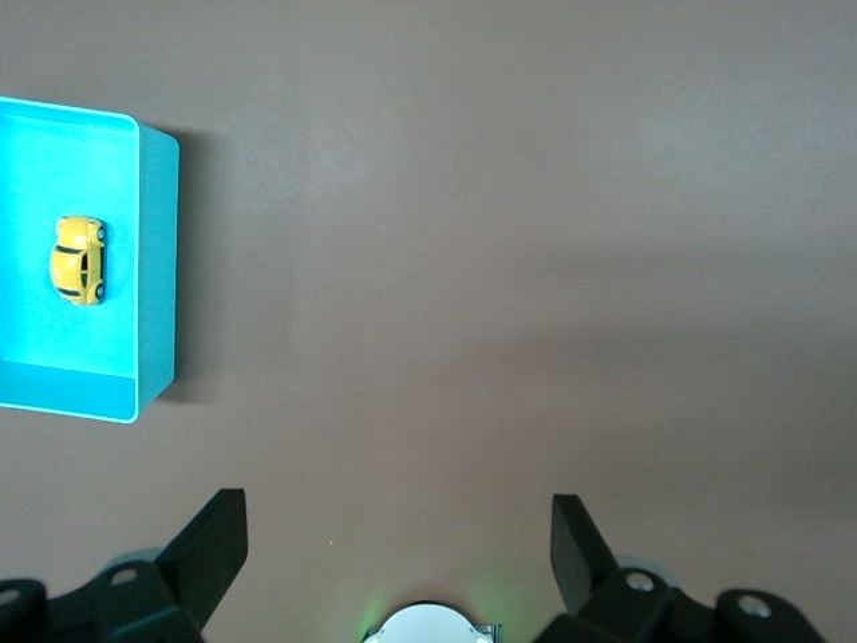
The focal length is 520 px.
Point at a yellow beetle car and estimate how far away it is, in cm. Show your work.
Location: (78, 251)
Opposite edges: (76, 303), (79, 216)
Size in pixels = sqrt((79 - 76)^2 + (303 - 216)^2) = 87 px
Actual size: about 10.1 cm
Depth = focal length * actual size / size in pixels = 520 * 10.1 / 87 = 60.4 cm
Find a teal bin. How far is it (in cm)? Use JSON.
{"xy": [99, 361], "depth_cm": 65.4}
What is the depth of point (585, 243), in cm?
61.4
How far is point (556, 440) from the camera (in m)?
0.673
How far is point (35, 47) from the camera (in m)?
0.571
